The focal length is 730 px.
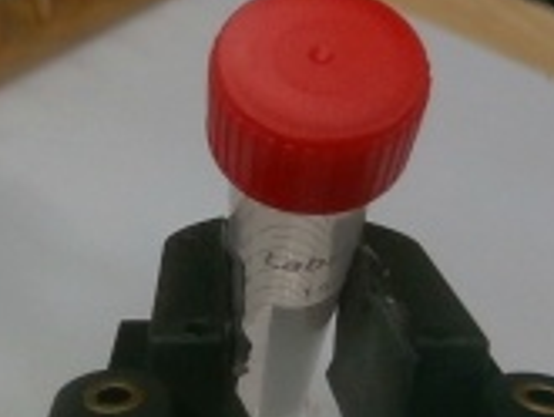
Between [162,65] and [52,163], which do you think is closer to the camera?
[52,163]

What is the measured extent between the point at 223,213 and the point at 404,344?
9.73 inches

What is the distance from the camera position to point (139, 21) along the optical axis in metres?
0.41

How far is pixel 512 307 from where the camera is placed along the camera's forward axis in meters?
0.29

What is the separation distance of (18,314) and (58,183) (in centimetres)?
7.1

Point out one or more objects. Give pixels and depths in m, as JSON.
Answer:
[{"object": "red-capped tube", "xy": [307, 203], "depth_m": 0.059}]

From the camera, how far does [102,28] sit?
0.40 m

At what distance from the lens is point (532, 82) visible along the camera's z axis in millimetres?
395

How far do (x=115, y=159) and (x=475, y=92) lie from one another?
186 millimetres

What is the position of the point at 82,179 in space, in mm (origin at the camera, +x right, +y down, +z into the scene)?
(-88, -13, 325)

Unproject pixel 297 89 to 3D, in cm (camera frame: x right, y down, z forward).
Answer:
(0.1, -0.9, 5.6)

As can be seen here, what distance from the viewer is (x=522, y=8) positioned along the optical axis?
0.48 metres

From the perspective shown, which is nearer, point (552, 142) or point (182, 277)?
point (182, 277)

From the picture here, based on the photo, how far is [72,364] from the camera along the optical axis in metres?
0.26

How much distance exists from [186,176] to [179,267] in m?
0.25

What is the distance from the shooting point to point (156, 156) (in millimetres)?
339

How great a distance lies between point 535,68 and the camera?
0.44m

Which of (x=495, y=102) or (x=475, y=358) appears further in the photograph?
(x=495, y=102)
